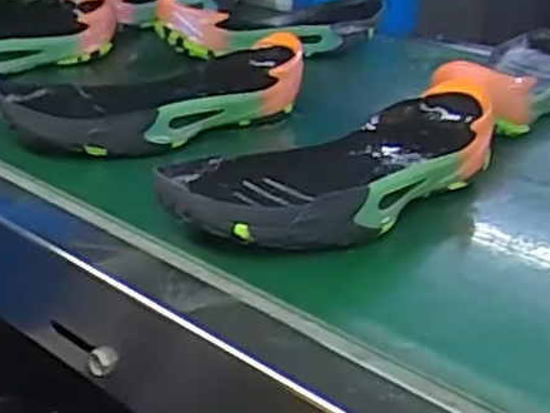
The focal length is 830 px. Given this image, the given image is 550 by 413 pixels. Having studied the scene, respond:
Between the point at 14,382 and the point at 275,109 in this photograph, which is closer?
the point at 275,109

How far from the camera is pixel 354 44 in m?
0.982

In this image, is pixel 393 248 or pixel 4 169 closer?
pixel 393 248

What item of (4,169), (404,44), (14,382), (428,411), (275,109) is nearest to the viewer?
(428,411)

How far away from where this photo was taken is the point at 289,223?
1.554ft

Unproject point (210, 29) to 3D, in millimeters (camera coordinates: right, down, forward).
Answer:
(-69, -189, 904)

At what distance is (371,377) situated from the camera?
14.57 inches

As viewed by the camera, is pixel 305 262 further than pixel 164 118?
No

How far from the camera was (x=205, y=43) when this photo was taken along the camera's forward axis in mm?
914

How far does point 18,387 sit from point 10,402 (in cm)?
1.8

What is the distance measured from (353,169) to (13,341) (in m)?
0.492

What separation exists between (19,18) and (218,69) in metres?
0.509

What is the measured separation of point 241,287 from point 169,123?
23.2 centimetres

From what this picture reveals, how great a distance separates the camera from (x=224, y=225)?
0.468 meters

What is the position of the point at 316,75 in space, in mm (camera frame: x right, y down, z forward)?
(46, -142, 922)

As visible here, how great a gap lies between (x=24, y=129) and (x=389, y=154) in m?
0.266

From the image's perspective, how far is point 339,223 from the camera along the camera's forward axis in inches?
19.21

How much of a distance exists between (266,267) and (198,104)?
0.230 m

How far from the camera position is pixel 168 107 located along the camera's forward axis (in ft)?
2.110

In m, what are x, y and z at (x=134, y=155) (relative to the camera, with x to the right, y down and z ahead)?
(-0.106, -0.038, 0.628)

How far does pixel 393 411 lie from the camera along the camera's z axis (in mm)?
346

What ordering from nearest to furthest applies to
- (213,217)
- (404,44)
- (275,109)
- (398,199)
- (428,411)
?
(428,411) → (213,217) → (398,199) → (275,109) → (404,44)

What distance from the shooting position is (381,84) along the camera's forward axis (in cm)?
92.6
